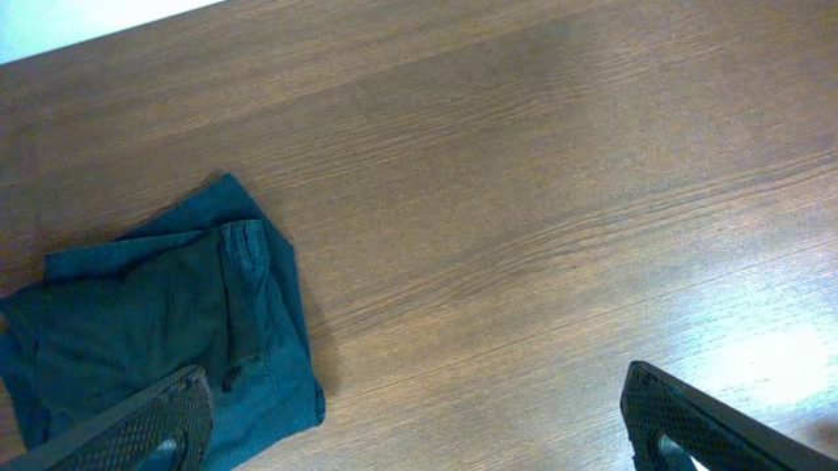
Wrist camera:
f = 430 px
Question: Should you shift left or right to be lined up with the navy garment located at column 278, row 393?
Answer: Left

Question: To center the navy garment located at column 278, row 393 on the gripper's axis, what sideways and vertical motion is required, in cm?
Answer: Left by 13.4 centimeters, down by 23.6 centimeters

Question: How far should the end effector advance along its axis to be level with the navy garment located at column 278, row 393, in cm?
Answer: Roughly 22.1 centimeters

